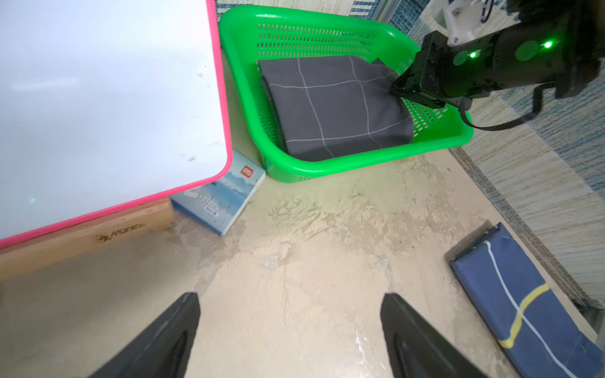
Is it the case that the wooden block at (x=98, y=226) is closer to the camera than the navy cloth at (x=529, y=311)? Yes.
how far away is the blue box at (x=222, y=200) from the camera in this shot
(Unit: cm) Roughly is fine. 25 cm.
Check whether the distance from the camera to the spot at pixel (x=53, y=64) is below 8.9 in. Yes.
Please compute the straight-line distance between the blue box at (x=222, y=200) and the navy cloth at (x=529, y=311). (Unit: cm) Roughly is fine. 48 cm.
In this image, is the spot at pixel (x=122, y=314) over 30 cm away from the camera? No.
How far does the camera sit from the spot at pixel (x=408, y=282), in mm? 293 mm.
